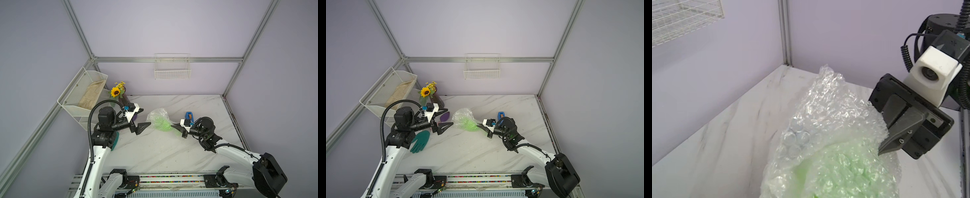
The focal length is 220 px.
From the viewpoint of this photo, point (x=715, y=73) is 0.678 metres away.
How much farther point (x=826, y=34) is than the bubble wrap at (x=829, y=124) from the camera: 0.700 metres.
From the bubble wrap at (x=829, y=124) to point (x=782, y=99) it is 0.648 metres.
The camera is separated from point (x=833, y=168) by 0.135 metres.
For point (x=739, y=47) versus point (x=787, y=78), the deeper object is point (x=787, y=78).
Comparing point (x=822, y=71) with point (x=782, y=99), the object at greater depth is point (x=782, y=99).
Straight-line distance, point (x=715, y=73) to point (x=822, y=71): 0.584 metres.
